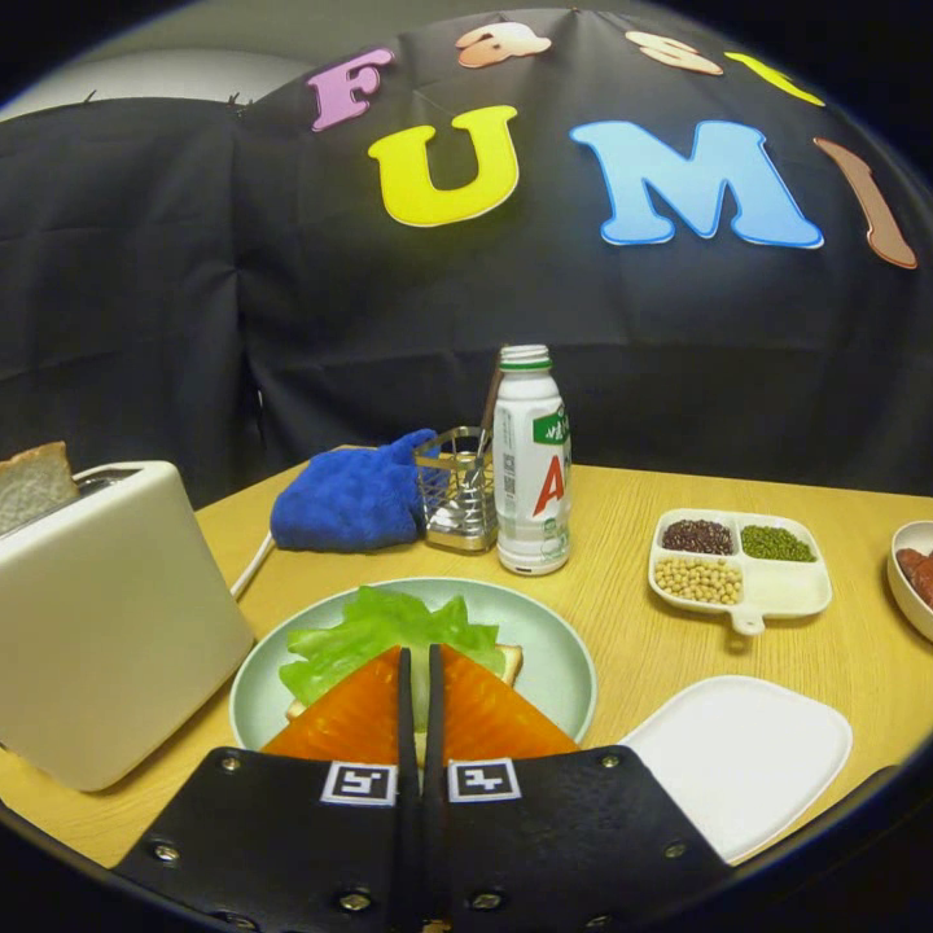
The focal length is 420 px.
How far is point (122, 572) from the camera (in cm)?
18.1
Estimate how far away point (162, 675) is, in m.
0.193
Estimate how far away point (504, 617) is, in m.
0.268
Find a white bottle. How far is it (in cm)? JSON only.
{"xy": [530, 416], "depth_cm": 29.1}
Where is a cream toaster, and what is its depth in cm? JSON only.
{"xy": [92, 669], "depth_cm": 15.1}
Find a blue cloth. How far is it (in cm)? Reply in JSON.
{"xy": [345, 509], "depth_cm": 42.1}
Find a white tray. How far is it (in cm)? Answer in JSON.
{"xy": [778, 574], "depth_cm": 24.0}
